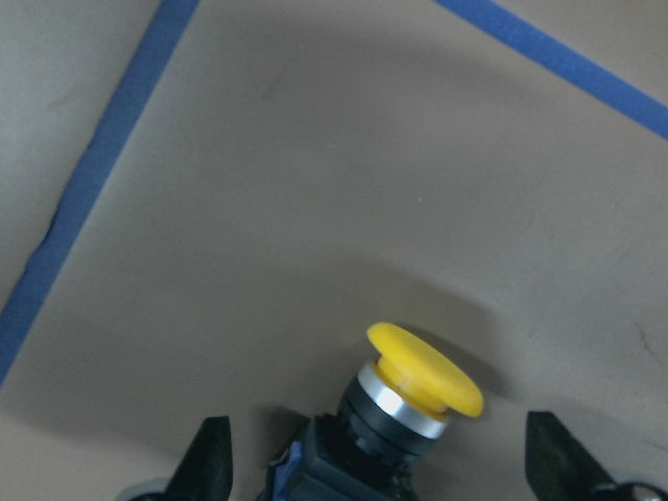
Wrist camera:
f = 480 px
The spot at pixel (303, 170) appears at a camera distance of 15.4 cm.
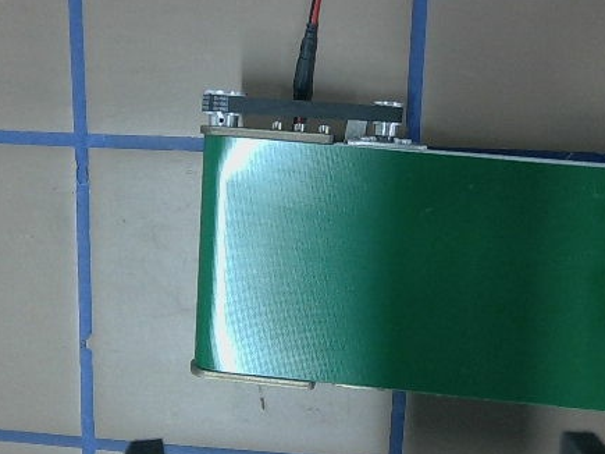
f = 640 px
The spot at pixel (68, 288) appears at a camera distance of 48.6 cm.
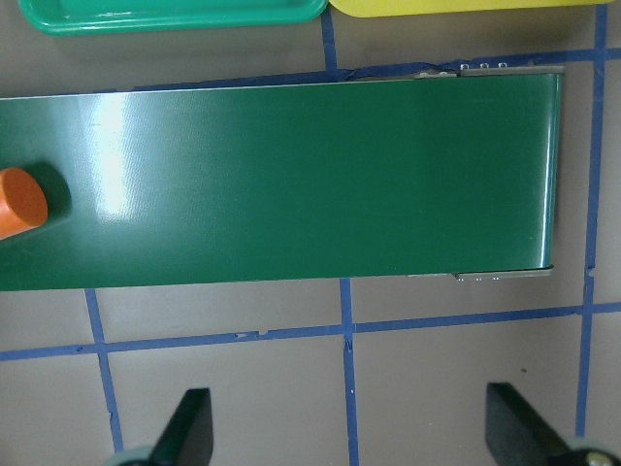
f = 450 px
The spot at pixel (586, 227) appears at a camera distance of 42.8 cm.
